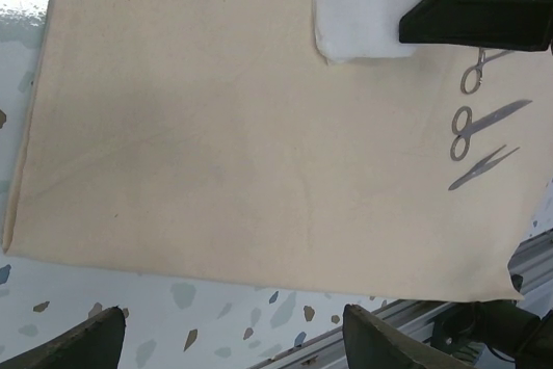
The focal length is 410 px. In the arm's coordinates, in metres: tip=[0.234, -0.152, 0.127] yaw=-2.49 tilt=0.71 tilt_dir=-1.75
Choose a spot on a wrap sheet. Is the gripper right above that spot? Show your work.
Wrap sheet: at (198, 146)
Spot straight below the gripper: (135, 222)
Offset right in the image ≈ 0.042 m
Offset up in the image ≈ 0.040 m
Image right, in the arm's axes = (cos(yaw), sin(yaw)) = (cos(-2.49), sin(-2.49)) = (-0.795, -0.606)
Image up, in the arm's axes = (-sin(yaw), cos(yaw)) = (0.606, -0.795)
Move = offset right * image right + offset up * image up = 0.042 * (-0.795, -0.606) + 0.040 * (0.606, -0.795) = (-0.009, -0.057) m
Goal = tip + move = (0.234, -0.152) + (-0.009, -0.057) = (0.225, -0.209) m
Distance to move = sqrt((-0.009)^2 + (-0.057)^2) = 0.058 m
Lined up (within 0.02 m)? 0.058 >= 0.02, so no
